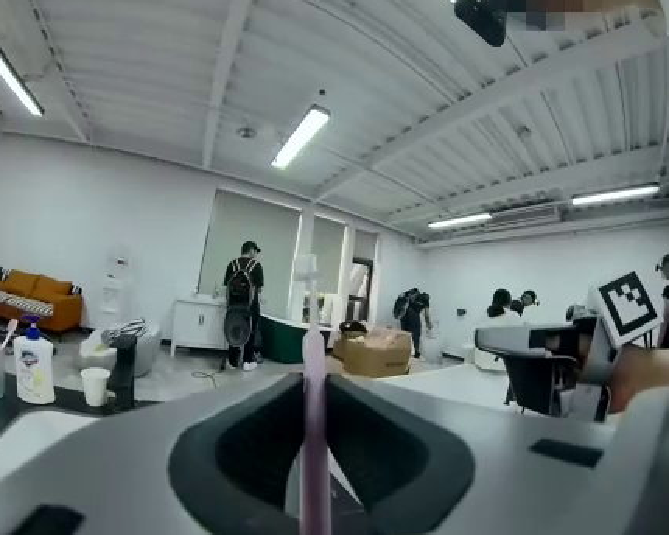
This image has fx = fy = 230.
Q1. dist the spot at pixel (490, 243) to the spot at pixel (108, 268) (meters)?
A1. About 6.32 m.

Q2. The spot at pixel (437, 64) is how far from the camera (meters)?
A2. About 1.40 m.

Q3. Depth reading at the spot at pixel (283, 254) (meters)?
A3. About 3.94 m.

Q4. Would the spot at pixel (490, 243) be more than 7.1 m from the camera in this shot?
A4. Nope.

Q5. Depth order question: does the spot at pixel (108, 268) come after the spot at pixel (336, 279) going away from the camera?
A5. Nope.

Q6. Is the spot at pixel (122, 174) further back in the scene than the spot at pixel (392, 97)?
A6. Yep.

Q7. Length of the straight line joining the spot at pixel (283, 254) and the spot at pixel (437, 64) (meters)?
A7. About 3.33 m.

